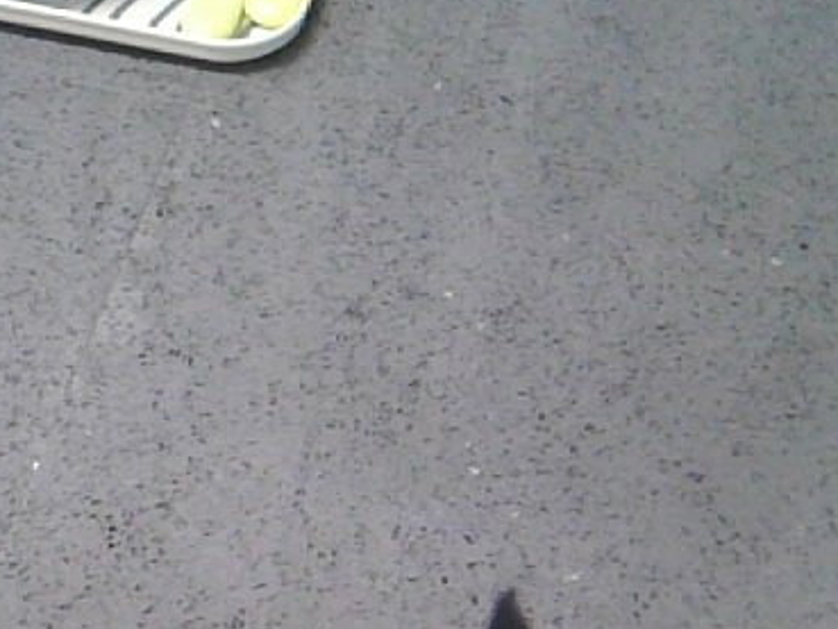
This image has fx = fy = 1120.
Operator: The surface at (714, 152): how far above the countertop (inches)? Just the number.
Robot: 0.0
